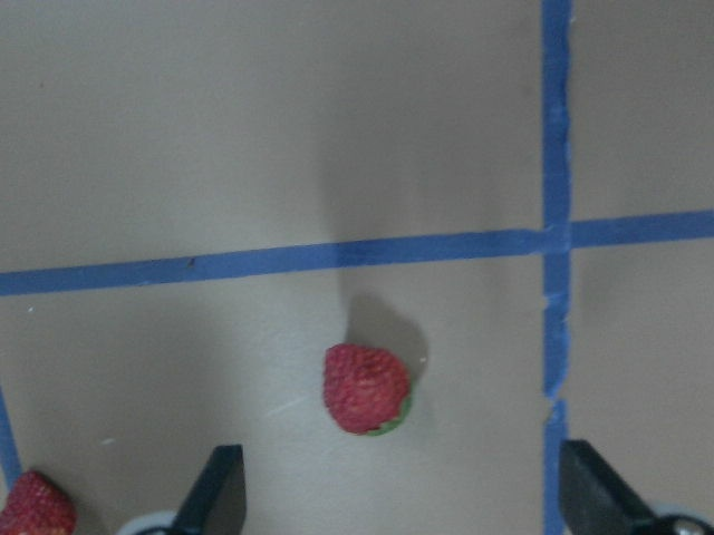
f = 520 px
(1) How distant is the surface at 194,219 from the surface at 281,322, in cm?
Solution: About 5.2 centimeters.
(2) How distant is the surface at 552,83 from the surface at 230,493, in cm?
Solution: About 16.0 centimeters.
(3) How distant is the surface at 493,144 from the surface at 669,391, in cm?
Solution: About 11.5 centimeters.
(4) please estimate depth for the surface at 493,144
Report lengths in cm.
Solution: About 18.0 centimeters.
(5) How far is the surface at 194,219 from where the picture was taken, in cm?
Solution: About 19.6 centimeters.
